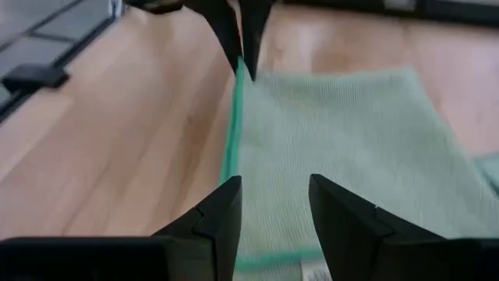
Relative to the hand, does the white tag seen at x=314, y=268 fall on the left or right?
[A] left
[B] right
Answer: [B]
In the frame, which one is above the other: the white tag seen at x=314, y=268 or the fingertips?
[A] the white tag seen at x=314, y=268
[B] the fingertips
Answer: [B]
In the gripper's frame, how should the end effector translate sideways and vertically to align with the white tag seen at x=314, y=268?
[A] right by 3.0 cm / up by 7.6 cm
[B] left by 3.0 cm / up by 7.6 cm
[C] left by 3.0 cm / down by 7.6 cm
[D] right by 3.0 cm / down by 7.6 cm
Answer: [D]
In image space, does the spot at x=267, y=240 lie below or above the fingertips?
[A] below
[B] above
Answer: [A]
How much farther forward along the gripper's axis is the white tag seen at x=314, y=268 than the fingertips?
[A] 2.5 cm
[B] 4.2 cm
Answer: [A]
